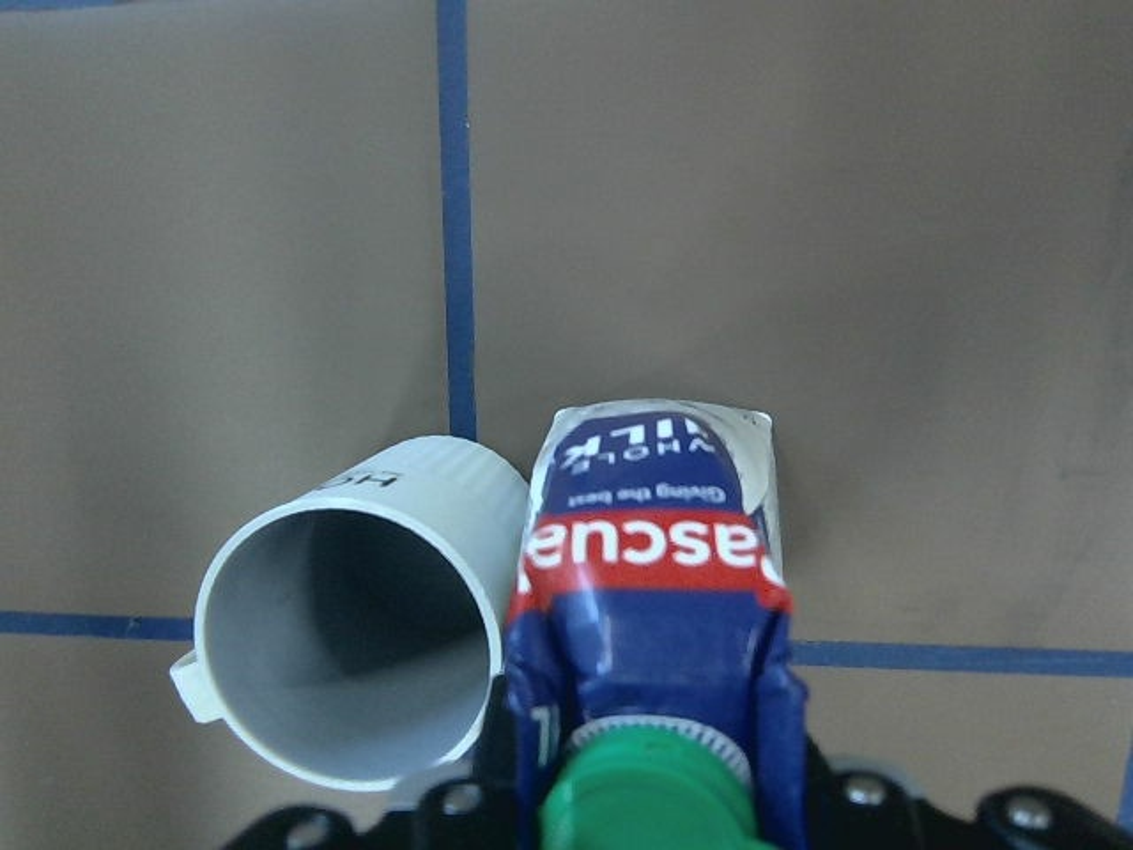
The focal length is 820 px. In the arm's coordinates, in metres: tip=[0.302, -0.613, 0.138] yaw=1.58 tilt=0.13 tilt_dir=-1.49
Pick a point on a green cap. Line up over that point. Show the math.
Green cap: pixel (643, 787)
Going straight down, the gripper lands at: (652, 535)
Offset right in the picture ≈ 0.005 m
Offset up in the picture ≈ 0.011 m (measured parallel to the ground, though from here the point appears below the landing spot)
Picture right, in the arm's axes = (cos(yaw), sin(yaw)) = (cos(1.58), sin(1.58)) = (-0.009, 1.000)
Picture up, in the arm's axes = (-sin(yaw), cos(yaw)) = (-1.000, -0.009)
Move = offset right · picture right + offset up · picture up = 0.005 · (-0.009, 1.000) + 0.011 · (-1.000, -0.009) = (-0.011, 0.005) m
Goal = tip + move = (0.302, -0.613) + (-0.011, 0.005) = (0.291, -0.608) m
Length of the move = √((-0.011)² + 0.005²) = 0.012 m
Already lined up (within 0.02 m)? 0.012 < 0.02, so yes
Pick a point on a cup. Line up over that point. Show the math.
Cup: pixel (347, 656)
Going straight down, the gripper lands at: (652, 535)
Offset right in the picture ≈ -0.103 m
Offset up in the picture ≈ -0.033 m
Picture right, in the arm's axes = (cos(yaw), sin(yaw)) = (cos(1.58), sin(1.58)) = (-0.009, 1.000)
Picture up, in the arm's axes = (-sin(yaw), cos(yaw)) = (-1.000, -0.009)
Move = offset right · picture right + offset up · picture up = -0.103 · (-0.009, 1.000) + (-0.033) · (-1.000, -0.009) = (0.034, -0.103) m
Goal = tip + move = (0.302, -0.613) + (0.034, -0.103) = (0.336, -0.716) m
Length of the move = √(0.034² + (-0.103)²) = 0.108 m
Already lined up (within 0.02 m)? 0.108 ≥ 0.02, so no
